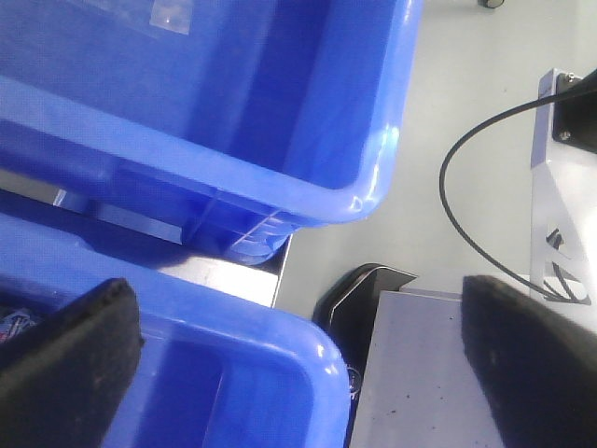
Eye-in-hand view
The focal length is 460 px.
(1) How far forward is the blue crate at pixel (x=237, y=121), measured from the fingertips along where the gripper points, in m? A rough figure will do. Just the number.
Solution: 0.27
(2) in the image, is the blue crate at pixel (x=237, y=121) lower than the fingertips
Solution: no
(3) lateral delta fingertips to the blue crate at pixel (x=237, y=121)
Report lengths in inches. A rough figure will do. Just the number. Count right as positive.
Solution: -2
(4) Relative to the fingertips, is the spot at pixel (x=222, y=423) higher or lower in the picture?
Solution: lower
